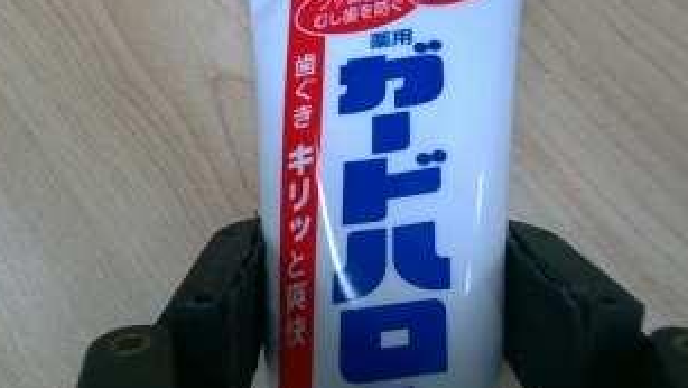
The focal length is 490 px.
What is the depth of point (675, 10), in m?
0.110
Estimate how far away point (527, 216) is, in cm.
10.9
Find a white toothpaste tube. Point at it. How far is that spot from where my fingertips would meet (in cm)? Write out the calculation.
Where the fingertips would meet: pixel (376, 252), depth: about 11.2 cm
White toothpaste tube: pixel (391, 214), depth: about 8.0 cm
Forward = object depth - fingertip depth = 8.0 - 11.2 = -3.2 cm
Right of the fingertips: about 0.0 cm
Down from the fingertips: about -0.8 cm
Distance = sqrt(forward^2 + right^2 + down^2) = sqrt((-3.2)^2 + 0.0^2 + (-0.8)^2) = 3.3 cm
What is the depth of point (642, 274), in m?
0.107
